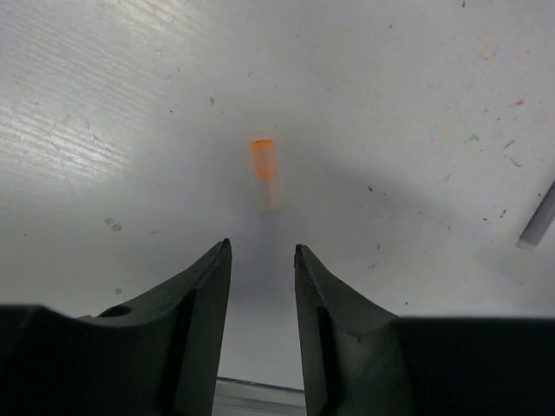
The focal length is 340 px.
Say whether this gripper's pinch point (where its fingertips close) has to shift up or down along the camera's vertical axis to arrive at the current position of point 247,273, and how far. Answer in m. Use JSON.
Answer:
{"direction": "down", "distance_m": 0.022}

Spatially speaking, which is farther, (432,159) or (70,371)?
(432,159)

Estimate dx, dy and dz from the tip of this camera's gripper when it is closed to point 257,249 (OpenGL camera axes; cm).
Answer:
(-0.5, -0.6, -5.8)

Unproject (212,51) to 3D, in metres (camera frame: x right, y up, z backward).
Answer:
(-0.031, 0.079, -0.167)

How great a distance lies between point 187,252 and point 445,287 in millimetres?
194

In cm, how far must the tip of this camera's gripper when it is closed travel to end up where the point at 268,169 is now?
6.0

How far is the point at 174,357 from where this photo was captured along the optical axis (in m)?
0.07

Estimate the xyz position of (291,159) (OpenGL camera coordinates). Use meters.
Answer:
(0.009, 0.029, -0.195)

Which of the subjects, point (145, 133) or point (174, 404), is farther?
point (145, 133)

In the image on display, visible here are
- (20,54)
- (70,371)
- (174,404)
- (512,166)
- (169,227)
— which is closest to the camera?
(70,371)

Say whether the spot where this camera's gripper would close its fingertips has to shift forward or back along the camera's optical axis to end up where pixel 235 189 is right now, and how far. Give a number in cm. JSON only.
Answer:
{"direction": "forward", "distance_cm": 4.3}

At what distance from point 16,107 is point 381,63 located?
186 millimetres

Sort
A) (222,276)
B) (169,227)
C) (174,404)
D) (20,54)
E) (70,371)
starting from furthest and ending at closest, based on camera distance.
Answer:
(169,227), (20,54), (222,276), (174,404), (70,371)

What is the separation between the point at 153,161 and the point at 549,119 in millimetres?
263

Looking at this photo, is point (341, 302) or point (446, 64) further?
point (446, 64)

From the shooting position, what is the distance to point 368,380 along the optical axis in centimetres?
4.2

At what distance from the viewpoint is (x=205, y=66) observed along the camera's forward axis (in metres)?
0.17

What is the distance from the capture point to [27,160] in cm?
16.2

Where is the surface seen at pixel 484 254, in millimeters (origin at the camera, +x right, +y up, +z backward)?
(160, -34, -258)

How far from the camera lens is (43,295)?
0.18m

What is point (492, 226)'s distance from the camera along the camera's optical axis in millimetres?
251

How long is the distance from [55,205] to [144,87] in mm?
76

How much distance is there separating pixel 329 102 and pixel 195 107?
0.07 meters

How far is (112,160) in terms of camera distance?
0.562 feet

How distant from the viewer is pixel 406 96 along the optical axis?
20.1cm

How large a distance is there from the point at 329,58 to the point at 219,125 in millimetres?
70

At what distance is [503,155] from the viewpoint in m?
0.23
